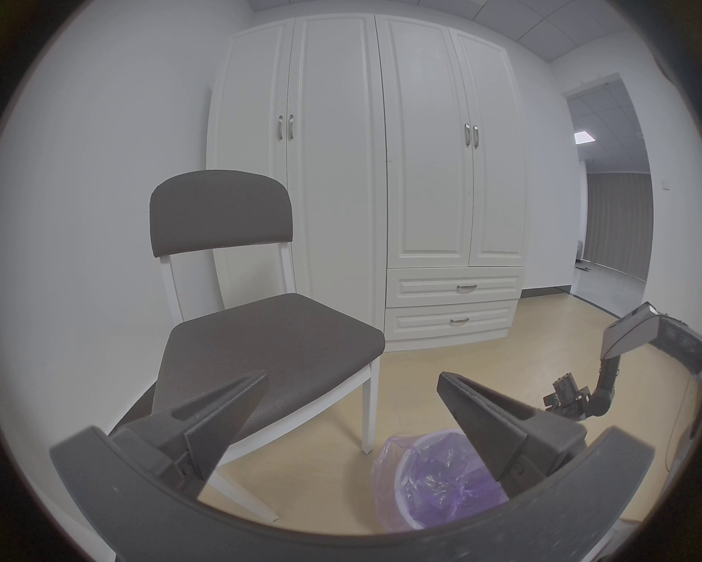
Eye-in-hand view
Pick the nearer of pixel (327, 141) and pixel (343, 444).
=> Pixel (343, 444)
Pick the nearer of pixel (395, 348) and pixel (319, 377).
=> Pixel (319, 377)
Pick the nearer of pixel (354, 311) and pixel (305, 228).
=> Pixel (305, 228)
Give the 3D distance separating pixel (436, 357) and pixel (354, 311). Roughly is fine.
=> 484 mm
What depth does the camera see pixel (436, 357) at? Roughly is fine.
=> 868 mm
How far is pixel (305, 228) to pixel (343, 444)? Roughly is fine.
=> 788 mm
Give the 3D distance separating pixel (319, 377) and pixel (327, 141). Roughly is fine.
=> 797 mm
